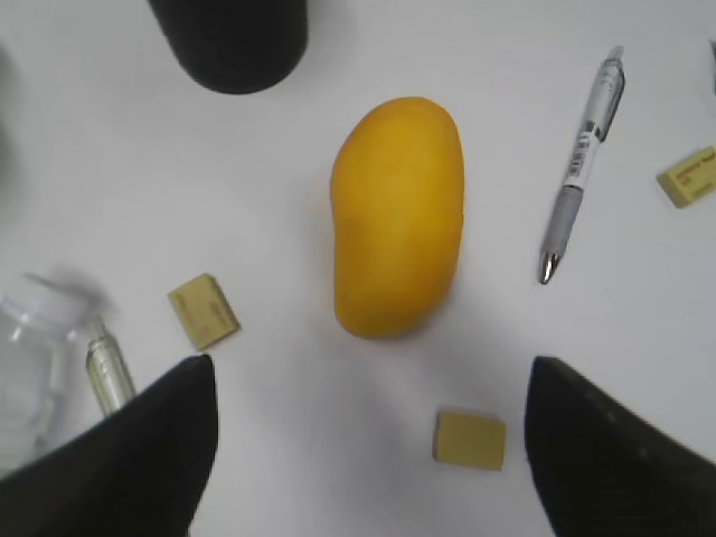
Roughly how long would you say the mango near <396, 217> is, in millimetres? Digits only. 112
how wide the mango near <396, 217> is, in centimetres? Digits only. 6.0
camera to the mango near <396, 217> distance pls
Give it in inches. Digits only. 9.3
